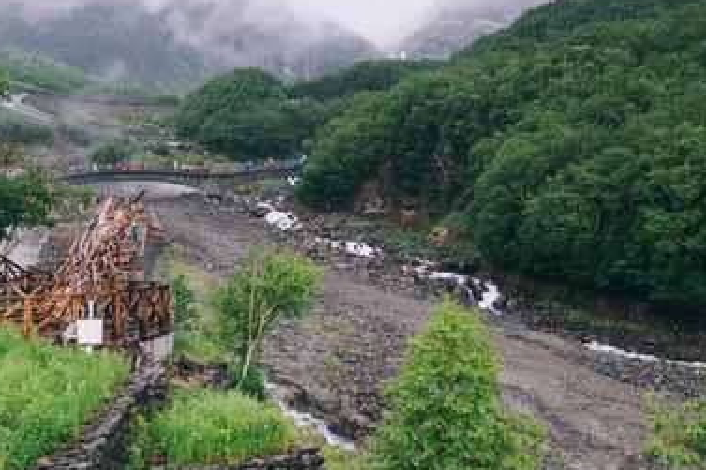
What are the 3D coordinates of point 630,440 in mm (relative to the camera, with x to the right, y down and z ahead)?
(11087, 8198, 28370)

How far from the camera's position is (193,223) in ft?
243

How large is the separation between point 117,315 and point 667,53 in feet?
245

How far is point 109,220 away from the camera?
26072mm

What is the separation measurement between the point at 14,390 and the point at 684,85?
67034mm

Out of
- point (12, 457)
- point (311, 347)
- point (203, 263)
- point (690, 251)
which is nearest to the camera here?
point (12, 457)

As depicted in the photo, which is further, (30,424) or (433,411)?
(433,411)

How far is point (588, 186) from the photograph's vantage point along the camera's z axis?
51379mm

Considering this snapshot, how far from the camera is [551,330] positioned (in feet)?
152

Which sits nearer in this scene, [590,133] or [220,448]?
[220,448]

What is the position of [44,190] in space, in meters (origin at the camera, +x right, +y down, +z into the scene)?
(-13.22, -1.95, 29.79)

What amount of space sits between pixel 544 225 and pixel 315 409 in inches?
1179

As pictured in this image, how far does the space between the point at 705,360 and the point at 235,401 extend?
34.8 meters

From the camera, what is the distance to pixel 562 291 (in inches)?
2058

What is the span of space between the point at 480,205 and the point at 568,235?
11.9 metres

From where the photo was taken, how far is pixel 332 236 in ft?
241

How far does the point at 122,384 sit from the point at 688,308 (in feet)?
135

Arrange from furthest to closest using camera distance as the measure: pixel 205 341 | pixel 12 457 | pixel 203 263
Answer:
pixel 203 263 → pixel 205 341 → pixel 12 457

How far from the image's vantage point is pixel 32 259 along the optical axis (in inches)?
1865

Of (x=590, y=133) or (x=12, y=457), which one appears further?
(x=590, y=133)

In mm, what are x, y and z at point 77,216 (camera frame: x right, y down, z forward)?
(-27065, -1898, 68613)

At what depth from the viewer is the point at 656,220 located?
45768mm

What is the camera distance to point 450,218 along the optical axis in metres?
75.4
